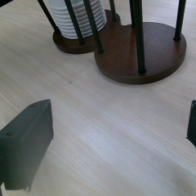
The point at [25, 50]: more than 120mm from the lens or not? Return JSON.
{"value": true}
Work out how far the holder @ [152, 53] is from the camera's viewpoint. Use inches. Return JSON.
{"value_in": 7.7}
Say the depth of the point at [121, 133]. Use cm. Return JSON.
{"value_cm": 15.6}
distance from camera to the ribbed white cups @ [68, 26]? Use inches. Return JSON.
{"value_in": 9.5}
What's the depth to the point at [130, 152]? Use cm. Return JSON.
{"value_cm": 14.3}
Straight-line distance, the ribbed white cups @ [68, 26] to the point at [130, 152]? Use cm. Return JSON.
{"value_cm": 18.3}
